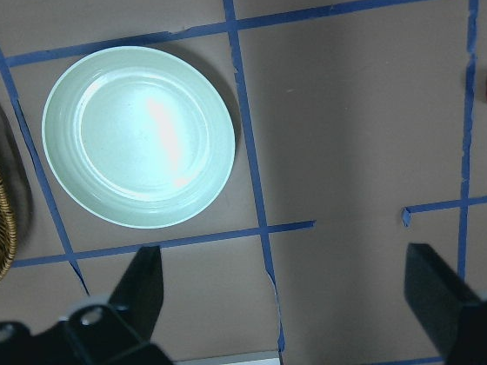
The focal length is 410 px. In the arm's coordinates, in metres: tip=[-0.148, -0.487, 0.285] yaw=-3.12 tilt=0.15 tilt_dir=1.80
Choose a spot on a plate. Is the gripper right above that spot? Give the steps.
Plate: at (139, 141)
Spot straight below the gripper: (262, 99)
Offset right in the image ~ -0.133 m
Offset up in the image ~ -0.041 m
Image right, in the arm's axes = (cos(yaw), sin(yaw)) = (cos(-3.12), sin(-3.12)) = (-1.000, -0.022)
Image up, in the arm's axes = (-sin(yaw), cos(yaw)) = (0.022, -1.000)
Move = offset right * image right + offset up * image up = -0.133 * (-1.000, -0.022) + (-0.041) * (0.022, -1.000) = (0.132, 0.044) m
Goal = tip + move = (-0.148, -0.487) + (0.132, 0.044) = (-0.016, -0.443) m
Length of the move = sqrt(0.132**2 + 0.044**2) = 0.139 m
Lined up (within 0.02 m)? 0.139 >= 0.02, so no
